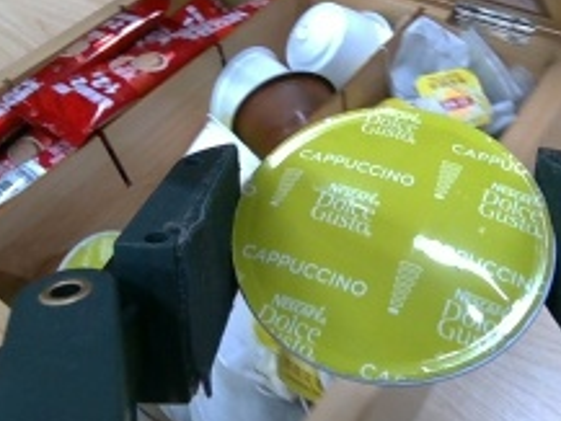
Input: the depth at point (466, 24) (mm)?
Output: approximately 243 millimetres
Input: Can you tell how far the cappuccino capsule located at (394, 241) is from the camera (mm)?
Output: approximately 83 millimetres
Input: Depth of point (252, 370) from the viewer (mm)?
Output: approximately 163 millimetres
Input: Could you estimate how far point (171, 357) is from the camera (mm)?
Output: approximately 75 millimetres
Input: Is point (259, 156) set back farther from the camera than point (456, 236)?
Output: yes
Input: Along the viewing direction, how far away is point (272, 300) (mm)?
Output: approximately 86 millimetres
Input: i need the depth for point (339, 27)
I need it in mm.
Output: approximately 249 millimetres
Input: how far point (252, 370) from point (171, 357)
I need it in mm.
Output: approximately 91 millimetres
